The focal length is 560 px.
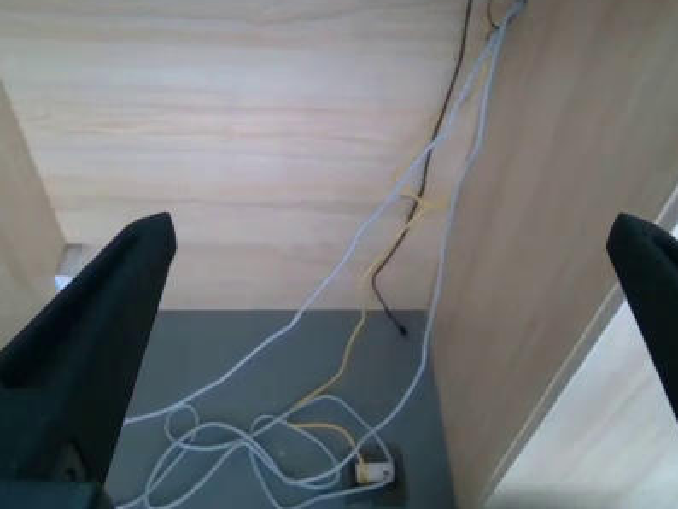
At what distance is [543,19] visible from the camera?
2.246ft

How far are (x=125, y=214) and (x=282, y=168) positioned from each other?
300 mm

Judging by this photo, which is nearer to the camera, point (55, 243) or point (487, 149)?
point (487, 149)

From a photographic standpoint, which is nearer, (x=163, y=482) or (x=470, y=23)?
(x=470, y=23)

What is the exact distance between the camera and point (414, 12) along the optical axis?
2.598 feet

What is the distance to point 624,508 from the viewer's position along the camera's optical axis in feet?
2.941

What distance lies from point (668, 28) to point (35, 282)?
92.5 centimetres

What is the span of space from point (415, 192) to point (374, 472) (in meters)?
0.497

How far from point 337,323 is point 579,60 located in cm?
73.5

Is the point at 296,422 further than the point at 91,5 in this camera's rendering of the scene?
Yes

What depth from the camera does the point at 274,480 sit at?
3.311 ft

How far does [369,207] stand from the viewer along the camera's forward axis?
1.034 meters

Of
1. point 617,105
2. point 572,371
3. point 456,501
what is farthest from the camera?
point 456,501

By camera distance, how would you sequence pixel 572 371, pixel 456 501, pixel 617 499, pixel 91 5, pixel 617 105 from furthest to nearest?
1. pixel 456 501
2. pixel 617 499
3. pixel 91 5
4. pixel 572 371
5. pixel 617 105

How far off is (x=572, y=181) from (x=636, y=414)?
11.37 inches

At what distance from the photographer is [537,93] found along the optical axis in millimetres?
694

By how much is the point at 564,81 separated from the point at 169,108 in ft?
1.849

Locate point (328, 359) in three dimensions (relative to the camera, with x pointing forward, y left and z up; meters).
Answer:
(1.146, 0.021, -0.212)

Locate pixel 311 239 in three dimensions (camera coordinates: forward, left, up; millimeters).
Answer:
(1086, 52, 23)

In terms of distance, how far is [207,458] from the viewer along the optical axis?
1.027 metres

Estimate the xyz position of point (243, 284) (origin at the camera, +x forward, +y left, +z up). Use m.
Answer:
(1.167, 0.193, -0.064)

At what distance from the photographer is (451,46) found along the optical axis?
82.6 centimetres

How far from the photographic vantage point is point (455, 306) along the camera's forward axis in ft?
3.335
